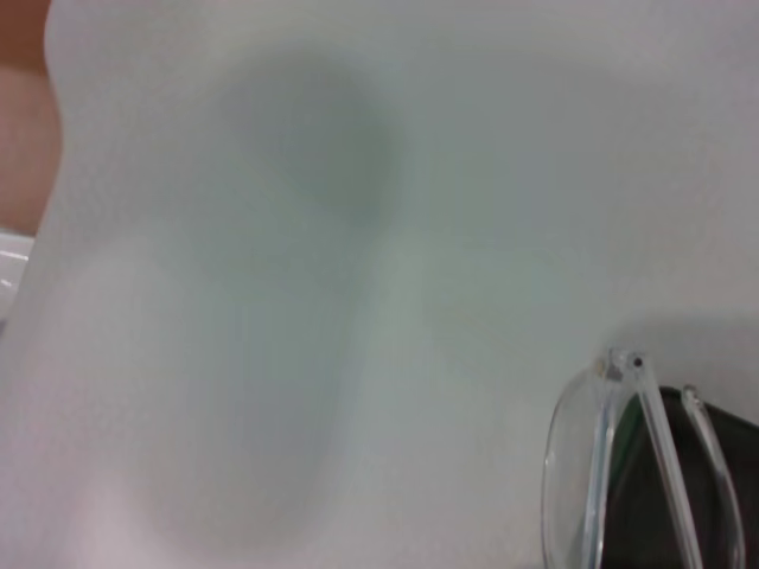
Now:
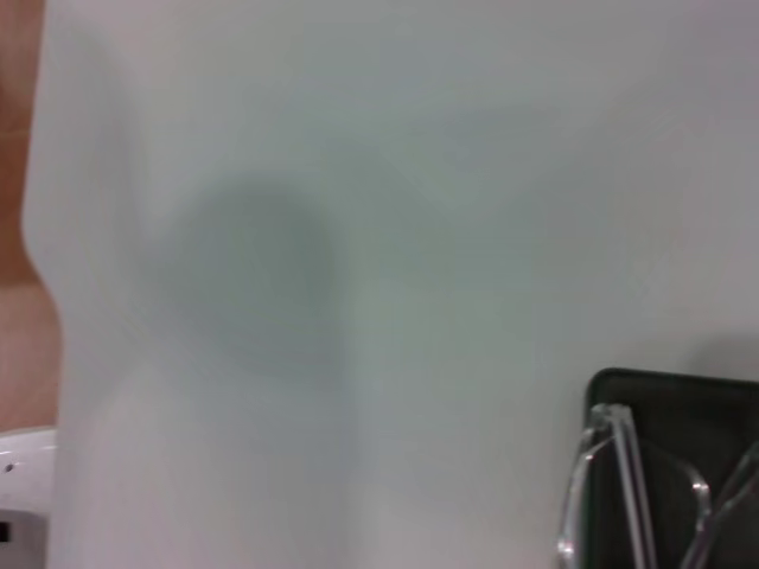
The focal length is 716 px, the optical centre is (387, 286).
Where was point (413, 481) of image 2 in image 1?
[400, 444]
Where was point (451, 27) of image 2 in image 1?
out of view
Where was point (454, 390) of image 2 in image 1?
[472, 362]
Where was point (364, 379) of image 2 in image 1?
[379, 321]
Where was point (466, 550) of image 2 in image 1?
[434, 531]
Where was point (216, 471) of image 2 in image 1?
[193, 368]
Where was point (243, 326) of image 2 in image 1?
[264, 221]
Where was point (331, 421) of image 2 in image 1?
[331, 354]
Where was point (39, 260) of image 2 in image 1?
[54, 71]
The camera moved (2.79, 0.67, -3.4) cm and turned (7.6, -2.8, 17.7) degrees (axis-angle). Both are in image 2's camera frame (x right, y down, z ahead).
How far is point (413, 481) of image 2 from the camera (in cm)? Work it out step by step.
In image 1: (400, 444)
Lens distortion: small
Corrected for the turn = (400, 444) rotated by (-7.6, 2.8, -17.7) degrees = (500, 529)
Parallax in x = 500 - 413 = 87 px
Pixels from centre = 500 - 387 = 113 px
Depth = (focal length · move right - pixels from centre · move ahead) / parallax = (716 · 2.79 - 113 · (-3.4)) / 87 = (1997.64 - (-384.2)) / 87 = 2381.84 / 87 = 27.4 cm
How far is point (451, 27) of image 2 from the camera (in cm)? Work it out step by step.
In image 1: out of view, so can't triangulate
Depth ≈ 33.4 cm
